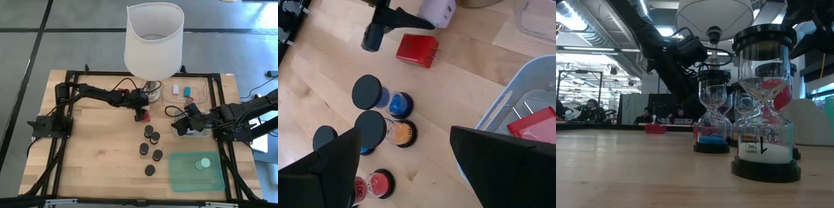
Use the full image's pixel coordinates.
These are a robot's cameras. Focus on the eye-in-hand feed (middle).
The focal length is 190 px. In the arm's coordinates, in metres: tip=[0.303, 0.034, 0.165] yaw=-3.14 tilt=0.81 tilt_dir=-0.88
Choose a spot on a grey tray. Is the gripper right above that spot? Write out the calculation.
Grey tray: at (530, 99)
Going straight down, the gripper lands at: (471, 143)
Gap right in the image ≈ 0.072 m
Gap up in the image ≈ 0.052 m
Image right, in the arm's axes = (cos(yaw), sin(yaw)) = (cos(-3.14), sin(-3.14)) = (-1.000, -0.002)
Image up, in the arm's axes = (-sin(yaw), cos(yaw)) = (0.002, -1.000)
Move = gap right × image right + gap up × image up = 0.072 × (-1.000, -0.002) + 0.052 × (0.002, -1.000) = (-0.072, -0.052) m
Goal = tip + move = (0.303, 0.034) + (-0.072, -0.052) = (0.231, -0.018) m
Length of the move = √((-0.072)² + (-0.052)²) = 0.089 m
Lined up (within 0.02 m)? 0.089 ≥ 0.02, so no
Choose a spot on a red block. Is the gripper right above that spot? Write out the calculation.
Red block: at (545, 127)
Going straight down, the gripper lands at: (471, 143)
Gap right in the image ≈ 0.079 m
Gap up in the image ≈ 0.014 m
Image right, in the arm's axes = (cos(yaw), sin(yaw)) = (cos(-3.14), sin(-3.14)) = (-1.000, -0.002)
Image up, in the arm's axes = (-sin(yaw), cos(yaw)) = (0.002, -1.000)
Move = gap right × image right + gap up × image up = 0.079 × (-1.000, -0.002) + 0.014 × (0.002, -1.000) = (-0.079, -0.014) m
Goal = tip + move = (0.303, 0.034) + (-0.079, -0.014) = (0.224, 0.020) m
Length of the move = √((-0.079)² + (-0.014)²) = 0.080 m
Lined up (within 0.02 m)? 0.080 ≥ 0.02, so no
